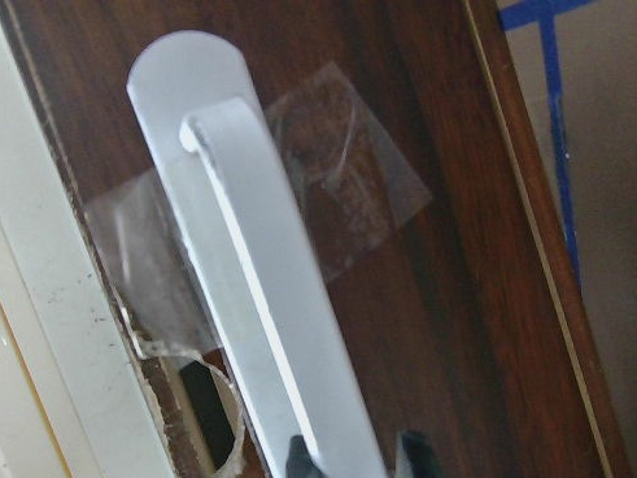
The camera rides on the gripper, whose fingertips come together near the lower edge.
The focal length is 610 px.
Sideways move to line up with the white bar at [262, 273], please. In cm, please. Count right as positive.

-2.3

